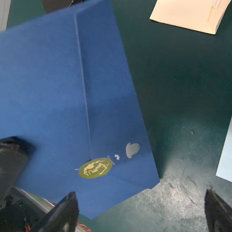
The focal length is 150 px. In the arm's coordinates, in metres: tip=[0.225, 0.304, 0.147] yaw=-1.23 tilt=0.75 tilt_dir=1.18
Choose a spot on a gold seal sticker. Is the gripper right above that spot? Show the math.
Gold seal sticker: at (96, 168)
Going straight down, the gripper lands at: (193, 157)
Gap right in the image ≈ -0.067 m
Gap up in the image ≈ 0.003 m
Image right, in the arm's axes = (cos(yaw), sin(yaw)) = (cos(-1.23), sin(-1.23)) = (0.334, -0.942)
Image up, in the arm's axes = (-sin(yaw), cos(yaw)) = (0.942, 0.334)
Move = gap right × image right + gap up × image up = -0.067 × (0.334, -0.942) + 0.003 × (0.942, 0.334) = (-0.020, 0.064) m
Goal = tip + move = (0.225, 0.304) + (-0.020, 0.064) = (0.205, 0.368) m
Distance to move = √((-0.020)² + 0.064²) = 0.067 m
Lined up (within 0.02 m)? 0.067 ≥ 0.02, so no
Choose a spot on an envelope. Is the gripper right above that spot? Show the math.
Envelope: at (26, 90)
Going straight down, the gripper lands at: (193, 157)
Gap right in the image ≈ -0.046 m
Gap up in the image ≈ 0.064 m
Image right, in the arm's axes = (cos(yaw), sin(yaw)) = (cos(-1.23), sin(-1.23)) = (0.334, -0.942)
Image up, in the arm's axes = (-sin(yaw), cos(yaw)) = (0.942, 0.334)
Move = gap right × image right + gap up × image up = -0.046 × (0.334, -0.942) + 0.064 × (0.942, 0.334) = (0.045, 0.065) m
Goal = tip + move = (0.225, 0.304) + (0.045, 0.065) = (0.270, 0.369) m
Distance to move = √(0.045² + 0.065²) = 0.079 m
Lined up (within 0.02 m)? 0.079 ≥ 0.02, so no
